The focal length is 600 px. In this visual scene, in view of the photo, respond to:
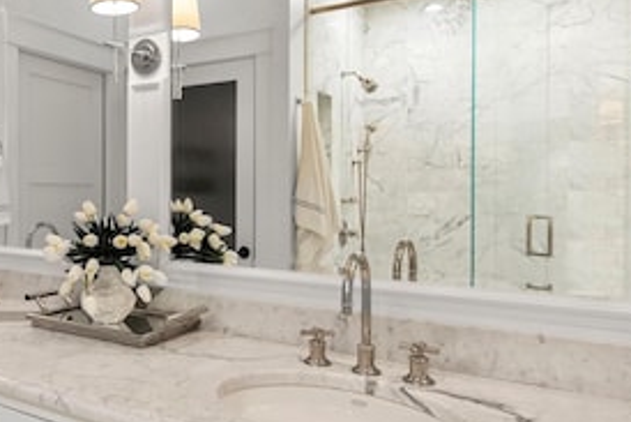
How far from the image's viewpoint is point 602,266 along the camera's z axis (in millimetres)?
1427

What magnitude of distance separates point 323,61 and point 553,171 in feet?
1.88

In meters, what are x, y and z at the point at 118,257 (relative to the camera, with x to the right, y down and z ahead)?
(-0.55, 0.13, 1.60)

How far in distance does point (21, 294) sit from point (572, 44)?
72.1 inches

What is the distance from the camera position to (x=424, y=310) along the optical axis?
153 centimetres

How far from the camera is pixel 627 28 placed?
1416 millimetres

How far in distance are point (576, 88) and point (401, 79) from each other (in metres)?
0.35

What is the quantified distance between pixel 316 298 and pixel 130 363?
0.52 meters

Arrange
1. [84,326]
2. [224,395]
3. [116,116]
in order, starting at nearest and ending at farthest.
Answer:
1. [224,395]
2. [84,326]
3. [116,116]

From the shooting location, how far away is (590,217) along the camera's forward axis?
4.71 ft

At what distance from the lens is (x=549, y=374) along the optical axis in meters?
1.43

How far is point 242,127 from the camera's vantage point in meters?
1.69

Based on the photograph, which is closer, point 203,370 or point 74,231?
point 203,370

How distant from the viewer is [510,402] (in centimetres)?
130

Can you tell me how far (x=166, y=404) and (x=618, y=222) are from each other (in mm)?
975

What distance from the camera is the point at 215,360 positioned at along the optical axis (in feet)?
4.69

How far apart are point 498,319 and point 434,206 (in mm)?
277

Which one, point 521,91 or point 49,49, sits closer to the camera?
point 521,91

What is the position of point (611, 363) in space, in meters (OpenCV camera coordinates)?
(0.54, 0.29, 1.39)

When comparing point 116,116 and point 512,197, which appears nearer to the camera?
point 512,197

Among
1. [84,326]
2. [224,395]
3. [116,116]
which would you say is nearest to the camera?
[224,395]

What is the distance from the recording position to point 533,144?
4.77ft

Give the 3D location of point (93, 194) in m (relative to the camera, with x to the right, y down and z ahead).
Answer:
(-0.74, -0.05, 1.88)
